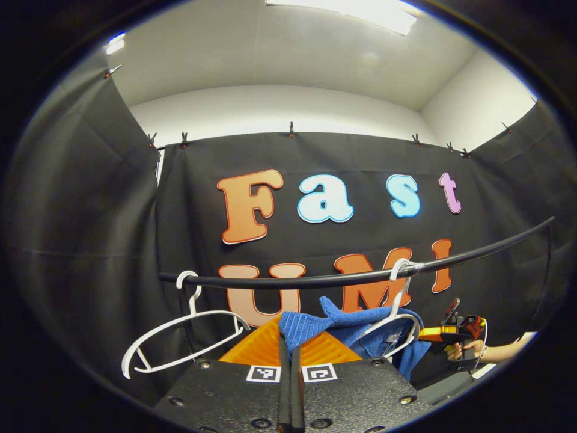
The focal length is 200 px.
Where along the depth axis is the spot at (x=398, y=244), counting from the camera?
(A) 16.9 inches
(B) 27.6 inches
(B) 27.6 inches
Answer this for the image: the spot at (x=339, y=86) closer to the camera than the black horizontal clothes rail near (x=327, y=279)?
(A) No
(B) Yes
(A) No
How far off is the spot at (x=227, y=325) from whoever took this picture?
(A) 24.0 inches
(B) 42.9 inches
(A) 24.0 inches
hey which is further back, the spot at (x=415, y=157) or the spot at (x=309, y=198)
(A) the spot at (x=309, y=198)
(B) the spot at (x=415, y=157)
(B) the spot at (x=415, y=157)
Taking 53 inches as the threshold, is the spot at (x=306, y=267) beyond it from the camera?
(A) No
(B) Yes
(A) No
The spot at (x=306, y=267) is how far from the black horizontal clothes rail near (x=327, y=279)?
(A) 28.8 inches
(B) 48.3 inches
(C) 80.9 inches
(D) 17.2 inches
(D) 17.2 inches
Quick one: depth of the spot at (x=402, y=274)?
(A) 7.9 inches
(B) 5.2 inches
(A) 7.9 inches
